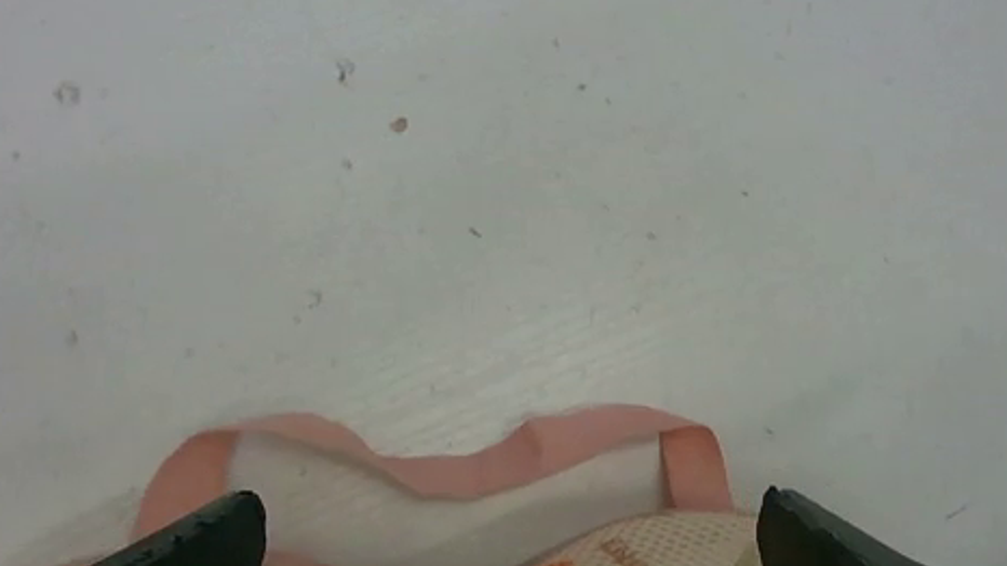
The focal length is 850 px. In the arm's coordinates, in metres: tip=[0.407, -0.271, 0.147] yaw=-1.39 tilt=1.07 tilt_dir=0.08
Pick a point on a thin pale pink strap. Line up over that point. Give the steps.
Thin pale pink strap: at (547, 443)
Going straight down, the gripper lands at: (461, 526)
Gap right in the picture ~ 0.029 m
Gap up in the picture ~ 0.028 m
Picture right, in the arm's axes = (cos(yaw), sin(yaw)) = (cos(-1.39), sin(-1.39)) = (0.180, -0.984)
Picture up, in the arm's axes = (-sin(yaw), cos(yaw)) = (0.984, 0.180)
Move = gap right * picture right + gap up * picture up = 0.029 * (0.180, -0.984) + 0.028 * (0.984, 0.180) = (0.033, -0.023) m
New position = tip + move = (0.407, -0.271) + (0.033, -0.023) = (0.440, -0.294) m
Distance to move = sqrt(0.033**2 + (-0.023)**2) = 0.040 m
Already lined up (within 0.02 m)? 0.040 >= 0.02, so no
